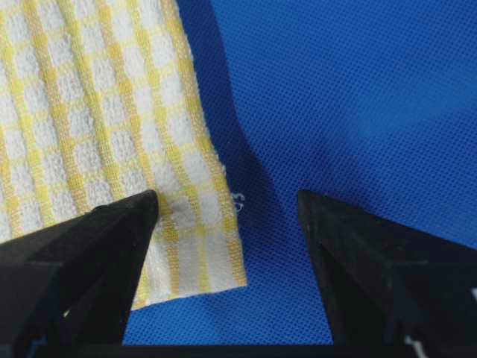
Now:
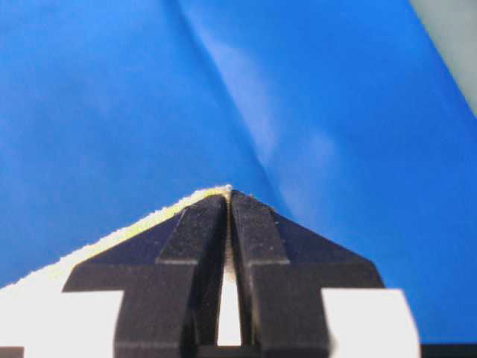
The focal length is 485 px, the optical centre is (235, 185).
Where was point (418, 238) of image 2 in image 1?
out of view
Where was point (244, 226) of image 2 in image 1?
on the gripper
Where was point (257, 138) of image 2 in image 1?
out of view
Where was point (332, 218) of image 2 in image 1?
out of view
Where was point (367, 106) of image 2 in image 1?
out of view
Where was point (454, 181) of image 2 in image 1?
out of view
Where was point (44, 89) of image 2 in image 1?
out of view
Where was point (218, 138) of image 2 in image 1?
out of view
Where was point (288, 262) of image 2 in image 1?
on the gripper
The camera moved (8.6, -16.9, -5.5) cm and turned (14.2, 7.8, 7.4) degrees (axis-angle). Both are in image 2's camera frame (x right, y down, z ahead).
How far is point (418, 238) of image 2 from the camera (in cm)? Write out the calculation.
Same point in image 1: out of view, so can't triangulate
Estimated depth ≈ 26.3 cm
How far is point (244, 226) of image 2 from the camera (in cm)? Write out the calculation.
Same point in image 1: it moves with the camera, so can't triangulate
Estimated depth ≈ 11.2 cm
